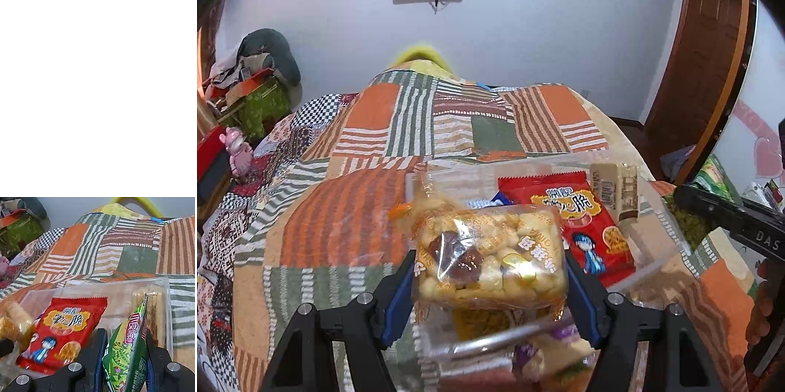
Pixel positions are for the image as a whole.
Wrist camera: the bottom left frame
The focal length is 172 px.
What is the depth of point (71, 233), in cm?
67.1
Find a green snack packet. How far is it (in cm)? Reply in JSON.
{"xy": [126, 353], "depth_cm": 8.6}
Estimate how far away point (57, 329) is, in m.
0.193
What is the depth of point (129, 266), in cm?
48.0
